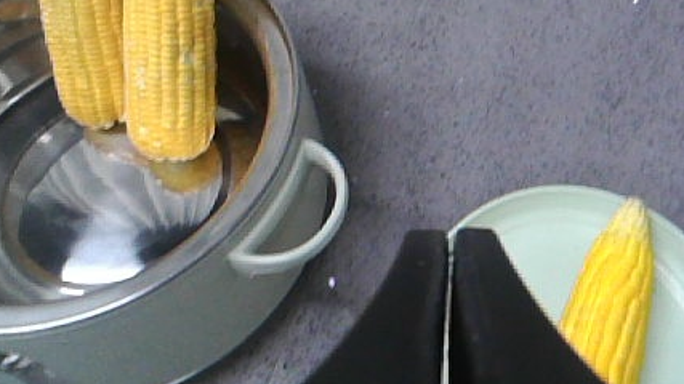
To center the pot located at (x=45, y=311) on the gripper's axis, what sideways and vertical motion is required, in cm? It's 17.0 cm to the left and 14.1 cm down.
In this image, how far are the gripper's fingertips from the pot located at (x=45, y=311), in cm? Around 28.9 cm, I'd say.
